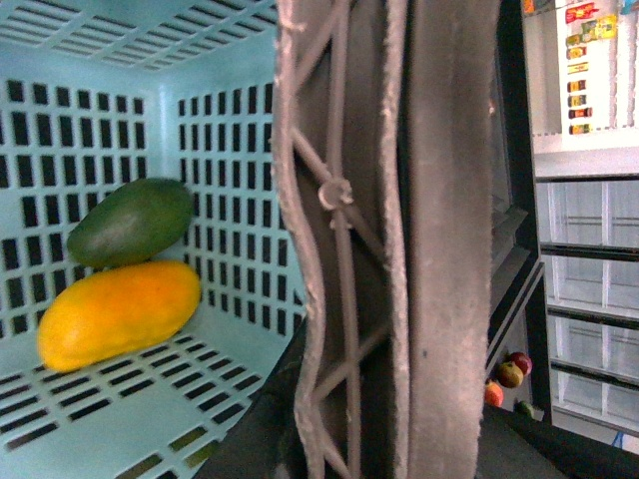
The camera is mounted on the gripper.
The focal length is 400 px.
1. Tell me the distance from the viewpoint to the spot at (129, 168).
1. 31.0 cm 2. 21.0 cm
1.
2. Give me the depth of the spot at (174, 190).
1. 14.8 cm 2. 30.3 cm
2.
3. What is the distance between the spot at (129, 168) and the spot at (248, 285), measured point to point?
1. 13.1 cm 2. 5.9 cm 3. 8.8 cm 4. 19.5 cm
1.
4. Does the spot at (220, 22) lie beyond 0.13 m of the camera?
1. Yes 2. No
1.
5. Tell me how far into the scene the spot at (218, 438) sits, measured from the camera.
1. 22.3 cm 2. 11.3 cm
1.
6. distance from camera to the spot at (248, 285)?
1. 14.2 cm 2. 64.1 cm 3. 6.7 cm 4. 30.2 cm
4.
